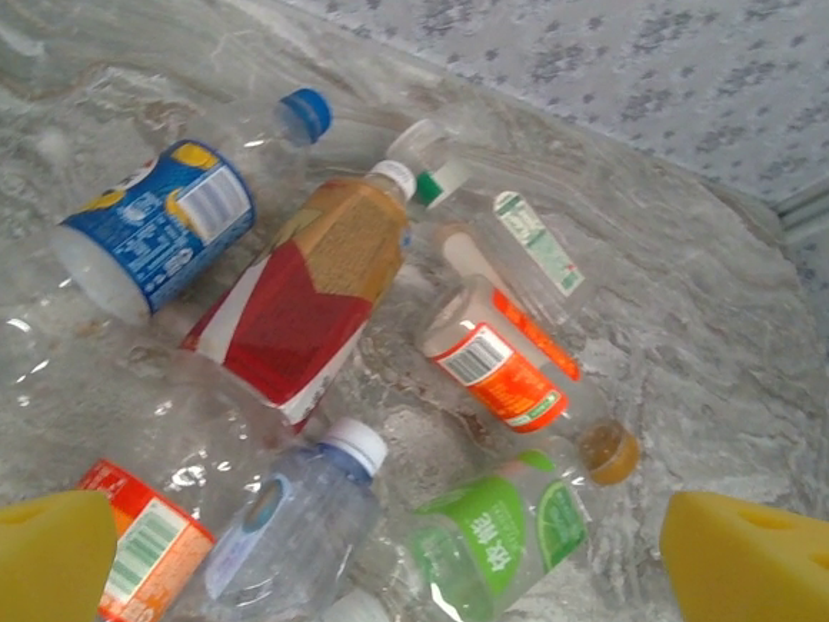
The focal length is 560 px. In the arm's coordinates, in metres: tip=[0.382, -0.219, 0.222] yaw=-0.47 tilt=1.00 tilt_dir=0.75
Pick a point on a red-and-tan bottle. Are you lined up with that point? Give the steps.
Red-and-tan bottle: pixel (300, 290)
Spot straight below the gripper: (200, 561)
Error right in the picture ≈ 0.026 m
Error up in the picture ≈ 0.114 m
Picture right, in the arm's axes = (cos(yaw), sin(yaw)) = (cos(-0.47), sin(-0.47)) = (0.892, -0.453)
Picture up, in the arm's axes = (-sin(yaw), cos(yaw)) = (0.453, 0.892)
Move = error right * picture right + error up * picture up = 0.026 * (0.892, -0.453) + 0.114 * (0.453, 0.892) = (0.075, 0.090) m
New position = tip + move = (0.382, -0.219) + (0.075, 0.090) = (0.457, -0.129) m
Length of the move = sqrt(0.075^2 + 0.090^2) = 0.117 m
Lined up (within 0.02 m)? 0.117 >= 0.02, so no
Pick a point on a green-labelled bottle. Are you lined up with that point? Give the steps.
Green-labelled bottle: pixel (508, 534)
Spot straight below the gripper: (200, 561)
Error right in the picture ≈ 0.143 m
Error up in the picture ≈ 0.016 m
Picture right, in the arm's axes = (cos(yaw), sin(yaw)) = (cos(-0.47), sin(-0.47)) = (0.892, -0.453)
Picture up, in the arm's axes = (-sin(yaw), cos(yaw)) = (0.453, 0.892)
Move = error right * picture right + error up * picture up = 0.143 * (0.892, -0.453) + 0.016 * (0.453, 0.892) = (0.135, -0.051) m
New position = tip + move = (0.382, -0.219) + (0.135, -0.051) = (0.517, -0.270) m
Length of the move = sqrt(0.135^2 + (-0.051)^2) = 0.144 m
Lined up (within 0.02 m)? 0.144 >= 0.02, so no
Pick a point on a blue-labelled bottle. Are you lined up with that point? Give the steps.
Blue-labelled bottle: pixel (157, 226)
Spot straight below the gripper: (200, 561)
Error right in the picture ≈ -0.039 m
Error up in the picture ≈ 0.133 m
Picture right, in the arm's axes = (cos(yaw), sin(yaw)) = (cos(-0.47), sin(-0.47)) = (0.892, -0.453)
Picture up, in the arm's axes = (-sin(yaw), cos(yaw)) = (0.453, 0.892)
Move = error right * picture right + error up * picture up = -0.039 * (0.892, -0.453) + 0.133 * (0.453, 0.892) = (0.025, 0.136) m
New position = tip + move = (0.382, -0.219) + (0.025, 0.136) = (0.407, -0.083) m
Length of the move = sqrt(0.025^2 + 0.136^2) = 0.138 m
Lined up (within 0.02 m)? 0.138 >= 0.02, so no
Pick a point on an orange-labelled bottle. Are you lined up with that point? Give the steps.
Orange-labelled bottle: pixel (500, 369)
Spot straight below the gripper: (200, 561)
Error right in the picture ≈ 0.150 m
Error up in the picture ≈ 0.102 m
Picture right, in the arm's axes = (cos(yaw), sin(yaw)) = (cos(-0.47), sin(-0.47)) = (0.892, -0.453)
Picture up, in the arm's axes = (-sin(yaw), cos(yaw)) = (0.453, 0.892)
Move = error right * picture right + error up * picture up = 0.150 * (0.892, -0.453) + 0.102 * (0.453, 0.892) = (0.180, 0.023) m
New position = tip + move = (0.382, -0.219) + (0.180, 0.023) = (0.562, -0.196) m
Length of the move = sqrt(0.180^2 + 0.023^2) = 0.181 m
Lined up (within 0.02 m)? 0.181 >= 0.02, so no
